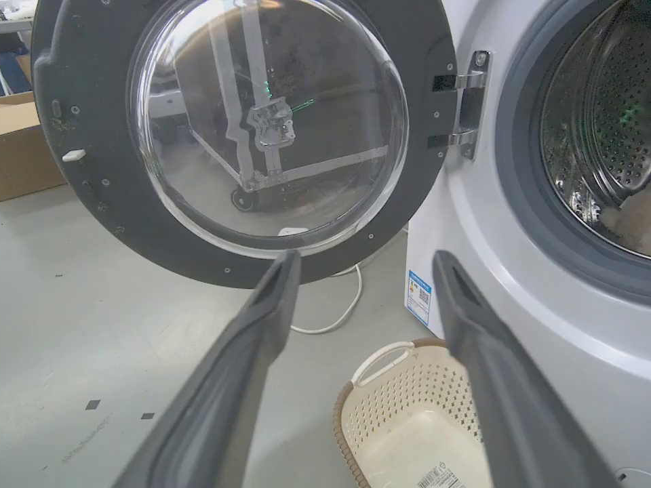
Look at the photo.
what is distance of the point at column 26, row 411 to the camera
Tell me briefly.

Around 67.5 cm.

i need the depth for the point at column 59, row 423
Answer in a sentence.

The camera is 65.0 cm from the point at column 59, row 423.

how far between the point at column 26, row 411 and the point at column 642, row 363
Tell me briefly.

~102.2 cm

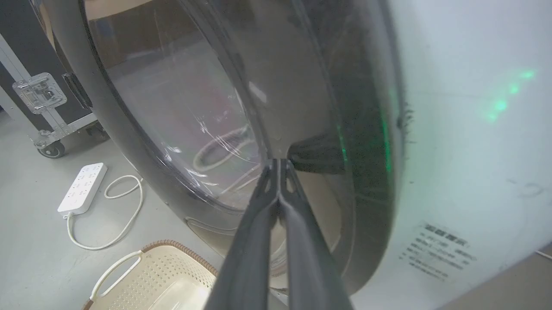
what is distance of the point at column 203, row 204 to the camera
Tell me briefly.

Around 34.2 cm.

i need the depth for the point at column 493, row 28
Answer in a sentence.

The camera is 6.2 cm from the point at column 493, row 28.

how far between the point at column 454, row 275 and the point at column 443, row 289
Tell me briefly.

~2.2 cm

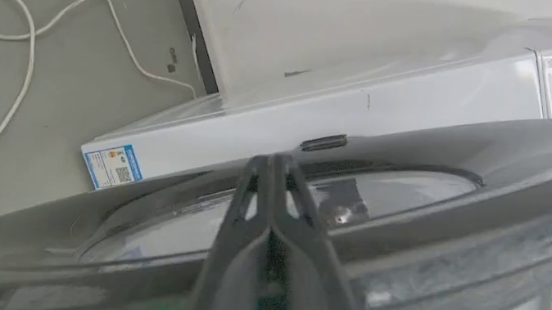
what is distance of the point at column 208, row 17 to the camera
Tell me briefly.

Around 121.0 cm.

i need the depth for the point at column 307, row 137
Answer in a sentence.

The camera is 57.4 cm from the point at column 307, row 137.

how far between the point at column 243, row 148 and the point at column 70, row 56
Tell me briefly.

~42.1 cm

